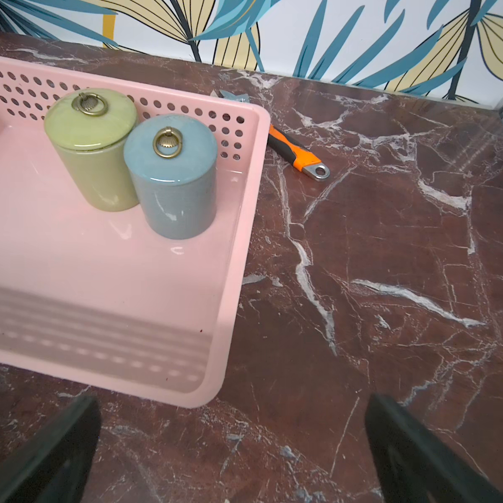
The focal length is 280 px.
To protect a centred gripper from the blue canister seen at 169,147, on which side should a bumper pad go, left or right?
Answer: Left
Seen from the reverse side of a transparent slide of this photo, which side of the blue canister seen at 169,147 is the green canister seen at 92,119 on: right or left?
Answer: Right
